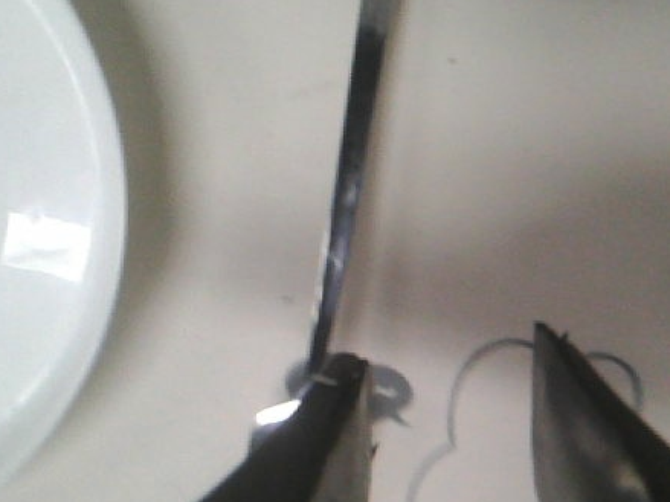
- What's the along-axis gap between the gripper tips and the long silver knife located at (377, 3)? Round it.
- Something like 8 centimeters.
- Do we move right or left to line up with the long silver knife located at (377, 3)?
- Hmm, left.
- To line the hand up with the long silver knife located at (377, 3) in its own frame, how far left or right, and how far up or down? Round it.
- It's 2 centimeters left and 5 centimeters up.
